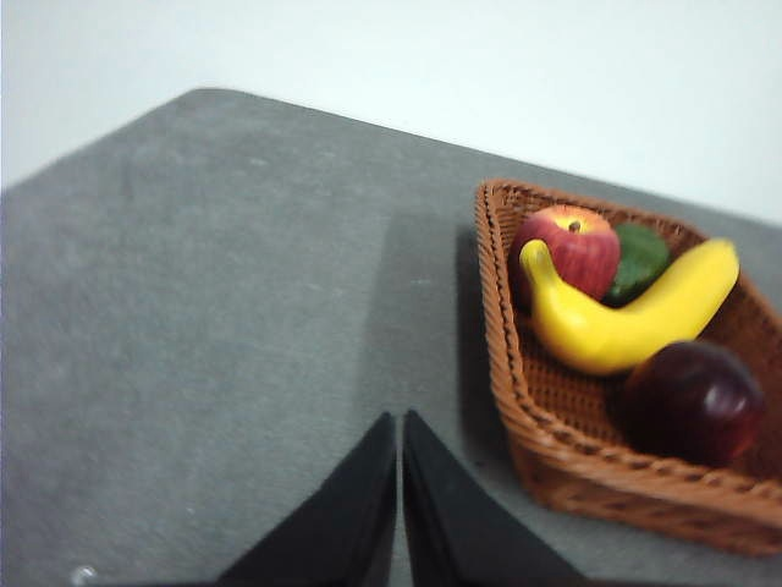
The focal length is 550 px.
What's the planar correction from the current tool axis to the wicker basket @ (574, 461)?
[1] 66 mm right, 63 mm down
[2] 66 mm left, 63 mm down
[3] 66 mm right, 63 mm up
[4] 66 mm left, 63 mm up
1
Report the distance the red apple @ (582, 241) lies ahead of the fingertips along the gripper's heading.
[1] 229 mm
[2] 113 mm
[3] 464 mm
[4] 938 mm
1
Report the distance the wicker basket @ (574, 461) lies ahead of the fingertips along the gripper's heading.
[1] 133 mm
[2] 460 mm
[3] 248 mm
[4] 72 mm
4
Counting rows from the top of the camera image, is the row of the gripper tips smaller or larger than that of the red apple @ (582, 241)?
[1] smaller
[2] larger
2
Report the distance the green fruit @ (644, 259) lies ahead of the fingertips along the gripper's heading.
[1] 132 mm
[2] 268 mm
2
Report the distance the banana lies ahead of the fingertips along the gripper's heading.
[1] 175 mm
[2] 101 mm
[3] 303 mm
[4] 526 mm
1
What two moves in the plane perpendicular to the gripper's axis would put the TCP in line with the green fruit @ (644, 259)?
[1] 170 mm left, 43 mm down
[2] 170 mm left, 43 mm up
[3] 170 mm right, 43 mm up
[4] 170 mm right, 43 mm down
4
